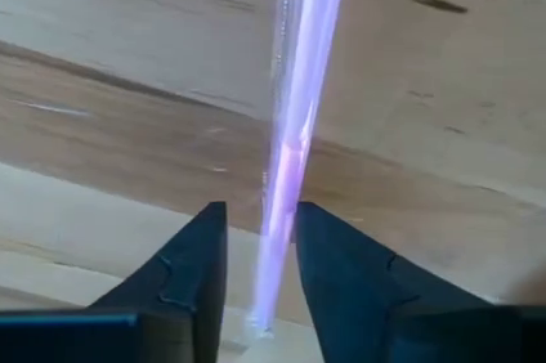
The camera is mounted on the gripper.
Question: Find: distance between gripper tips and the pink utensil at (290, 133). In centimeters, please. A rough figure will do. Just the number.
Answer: 2

